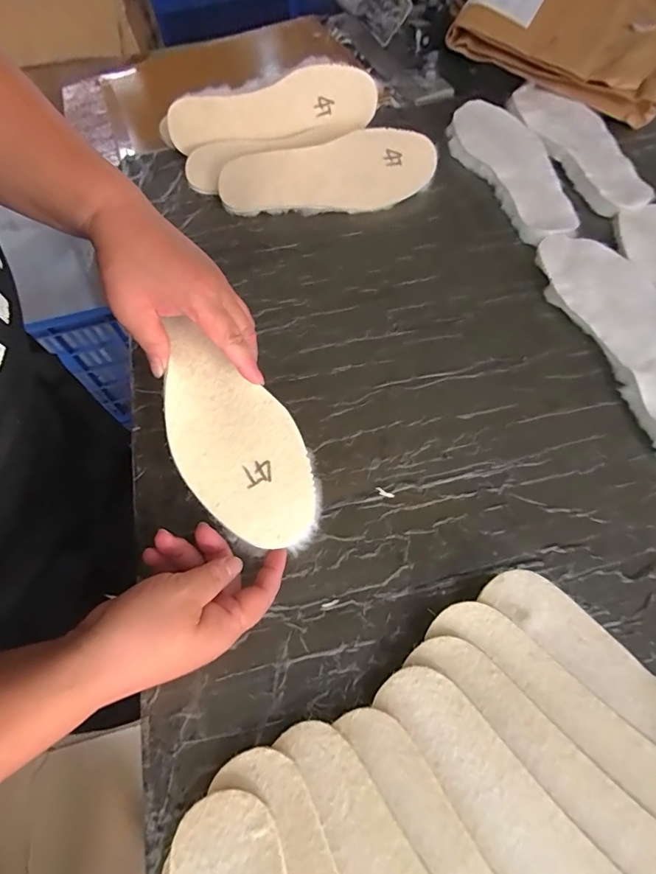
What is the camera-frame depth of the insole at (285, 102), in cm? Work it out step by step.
Opposite edges: (167, 124), (377, 90)
Real span across the view ≈ 26.4 cm
Span in pixels = √((377 − 167)² + (124 − 90)²) = 213 px
Focal length ≈ 440 px
Distance = focal length × real span ÷ span in pixels = 440 × 26.4 ÷ 213 = 54.5 cm
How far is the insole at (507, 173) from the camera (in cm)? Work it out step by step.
Opposite edges: (465, 103), (573, 235)
Real span across the view ≈ 21.5 cm
Span in pixels = √((573 − 465)² + (235 − 103)²) = 171 px
Distance = focal length × real span ÷ span in pixels = 440 × 21.5 ÷ 171 = 55.3 cm
